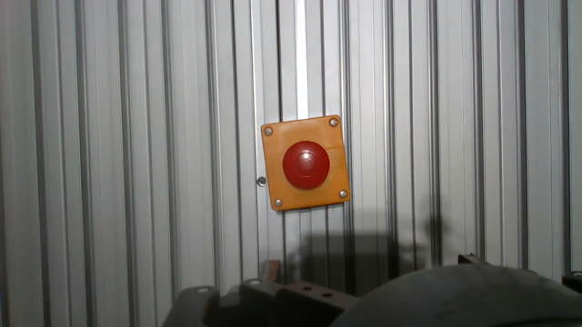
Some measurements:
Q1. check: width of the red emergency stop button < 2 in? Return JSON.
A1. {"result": true}

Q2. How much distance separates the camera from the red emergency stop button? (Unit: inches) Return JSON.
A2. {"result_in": 13.4}

